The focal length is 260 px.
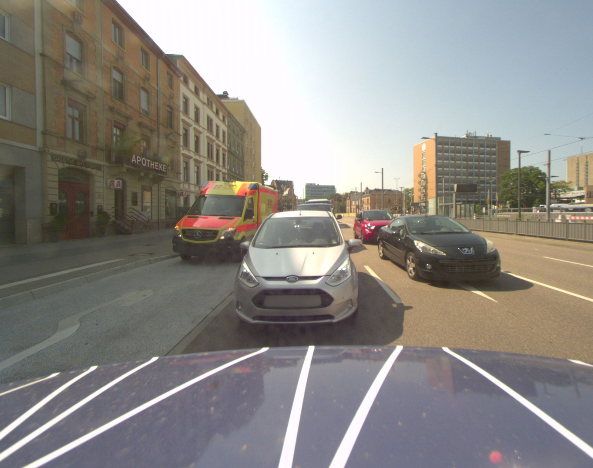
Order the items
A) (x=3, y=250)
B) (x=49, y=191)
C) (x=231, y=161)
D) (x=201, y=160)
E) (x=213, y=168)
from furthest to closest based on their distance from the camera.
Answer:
(x=231, y=161) → (x=213, y=168) → (x=201, y=160) → (x=49, y=191) → (x=3, y=250)

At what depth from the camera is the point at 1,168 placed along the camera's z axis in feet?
39.8

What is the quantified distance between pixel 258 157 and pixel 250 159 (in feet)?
25.2

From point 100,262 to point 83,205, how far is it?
10414 millimetres

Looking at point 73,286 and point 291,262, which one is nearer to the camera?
point 291,262

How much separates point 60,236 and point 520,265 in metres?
19.5

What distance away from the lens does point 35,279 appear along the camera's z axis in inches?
249

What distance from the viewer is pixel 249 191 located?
920cm

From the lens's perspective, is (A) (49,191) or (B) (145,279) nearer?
(B) (145,279)

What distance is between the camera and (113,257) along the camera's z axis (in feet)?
31.4

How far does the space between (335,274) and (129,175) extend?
66.8ft

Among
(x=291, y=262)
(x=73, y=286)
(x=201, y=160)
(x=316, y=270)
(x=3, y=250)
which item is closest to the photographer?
(x=316, y=270)

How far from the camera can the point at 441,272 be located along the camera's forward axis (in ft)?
15.6

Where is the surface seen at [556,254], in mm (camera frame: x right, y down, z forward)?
(10075, 781, 9485)

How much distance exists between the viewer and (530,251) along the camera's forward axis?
10.0 m

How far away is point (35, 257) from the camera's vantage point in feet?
32.9

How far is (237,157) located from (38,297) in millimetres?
41702

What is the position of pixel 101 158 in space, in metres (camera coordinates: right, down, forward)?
(-11.89, -4.71, 16.49)

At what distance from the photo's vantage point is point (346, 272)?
356 cm

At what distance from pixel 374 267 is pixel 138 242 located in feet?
42.4

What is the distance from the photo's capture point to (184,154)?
26.3 m

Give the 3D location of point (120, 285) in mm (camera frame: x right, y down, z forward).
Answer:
(-3808, 1108, 6049)

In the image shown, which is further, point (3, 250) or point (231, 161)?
point (231, 161)
